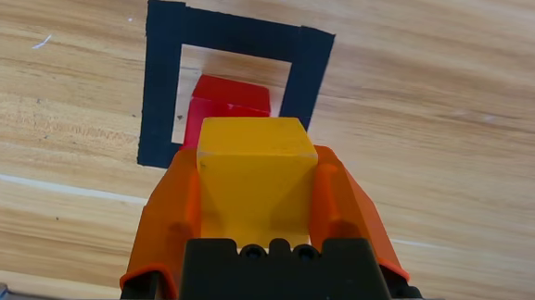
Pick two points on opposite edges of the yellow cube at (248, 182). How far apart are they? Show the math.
True size ≈ 3.9 cm
Edge pixels: (200, 182), (312, 182)
Size in the image = 312 - 200 = 112 px
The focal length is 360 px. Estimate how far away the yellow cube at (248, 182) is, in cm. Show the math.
Distance = focal length * true size / size in the image = 360 * 3.9 / 112 = 12.5 cm
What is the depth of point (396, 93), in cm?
21.2
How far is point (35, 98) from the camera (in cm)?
21.9
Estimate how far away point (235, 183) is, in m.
0.128
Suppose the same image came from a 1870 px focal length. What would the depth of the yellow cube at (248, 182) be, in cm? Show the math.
Distance = focal length * true size / size in the image = 1870 * 3.9 / 112 = 65.1 cm
